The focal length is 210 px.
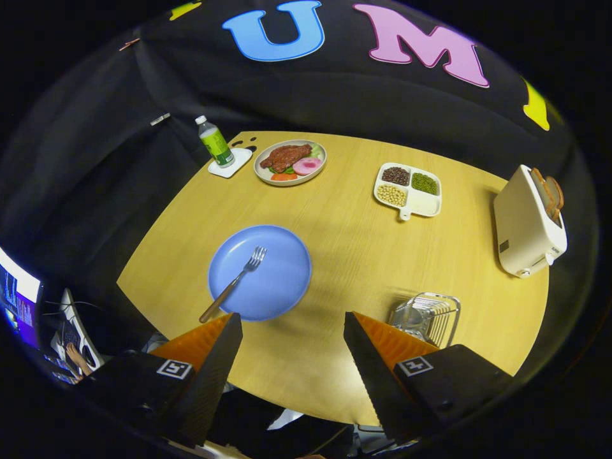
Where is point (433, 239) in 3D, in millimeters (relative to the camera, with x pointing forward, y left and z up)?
(366, -259, -20)

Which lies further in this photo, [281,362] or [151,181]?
[151,181]

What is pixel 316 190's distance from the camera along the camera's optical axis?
0.491m

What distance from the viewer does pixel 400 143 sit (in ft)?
1.982

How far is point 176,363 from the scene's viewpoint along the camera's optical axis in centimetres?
5.8

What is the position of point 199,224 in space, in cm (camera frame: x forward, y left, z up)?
(47.9, 26.9, 1.6)

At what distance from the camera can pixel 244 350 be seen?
0.290 m

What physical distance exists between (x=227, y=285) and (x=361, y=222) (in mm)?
300

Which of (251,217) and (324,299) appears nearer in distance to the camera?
(324,299)

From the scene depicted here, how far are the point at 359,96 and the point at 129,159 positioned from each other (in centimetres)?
94.6

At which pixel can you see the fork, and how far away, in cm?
[234, 283], 34.9 cm

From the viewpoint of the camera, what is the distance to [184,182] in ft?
3.073

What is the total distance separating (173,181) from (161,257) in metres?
0.654

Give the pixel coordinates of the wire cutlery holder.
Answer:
(431, 315)

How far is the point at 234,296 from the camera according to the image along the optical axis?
13.71 inches

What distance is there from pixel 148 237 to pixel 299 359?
0.546 metres

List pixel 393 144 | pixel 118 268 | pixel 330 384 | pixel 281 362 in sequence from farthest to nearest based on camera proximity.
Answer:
pixel 118 268 → pixel 393 144 → pixel 281 362 → pixel 330 384

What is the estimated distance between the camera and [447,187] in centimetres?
44.0

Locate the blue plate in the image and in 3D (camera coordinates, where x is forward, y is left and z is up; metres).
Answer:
(276, 283), at (0.355, 0.051, -0.109)

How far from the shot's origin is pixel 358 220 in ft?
1.383
